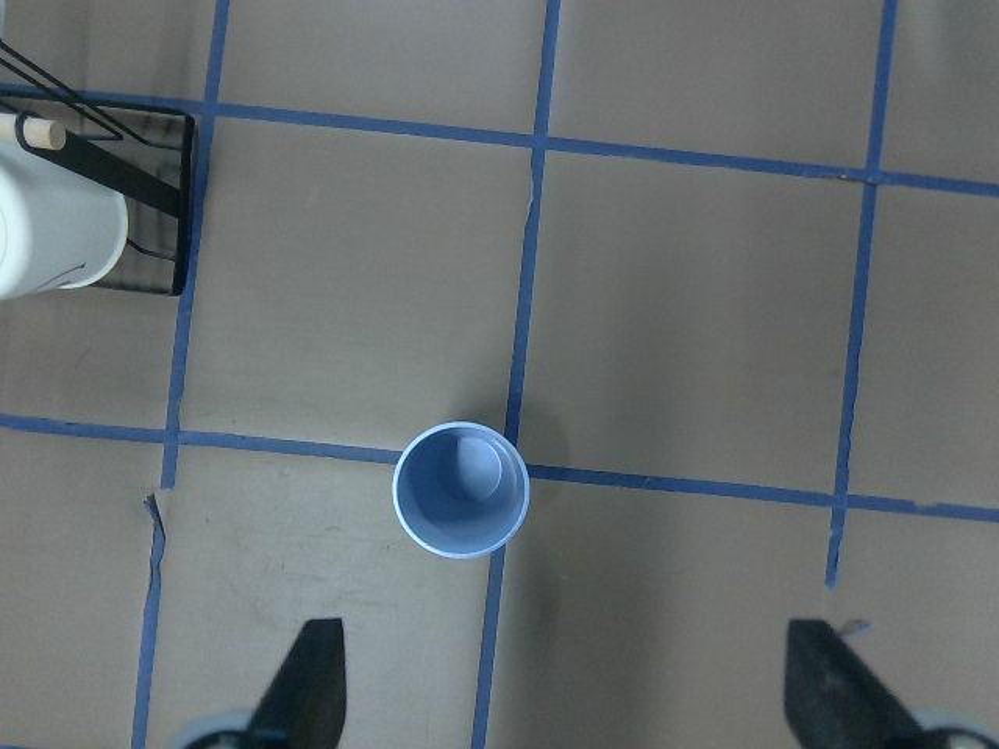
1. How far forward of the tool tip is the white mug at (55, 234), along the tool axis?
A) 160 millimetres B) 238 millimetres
B) 238 millimetres
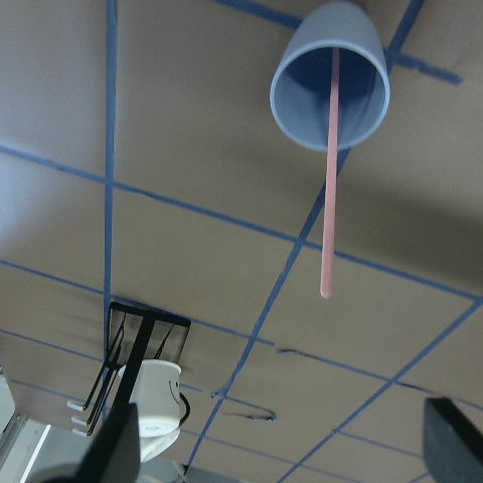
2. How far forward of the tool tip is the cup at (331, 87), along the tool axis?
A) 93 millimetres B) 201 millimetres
B) 201 millimetres
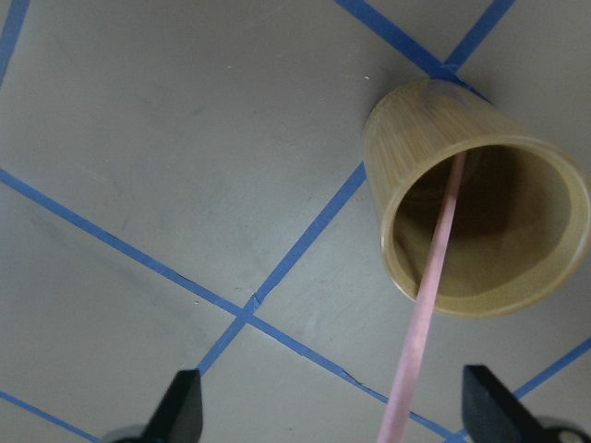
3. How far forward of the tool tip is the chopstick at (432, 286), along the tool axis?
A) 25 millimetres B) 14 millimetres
A) 25 millimetres
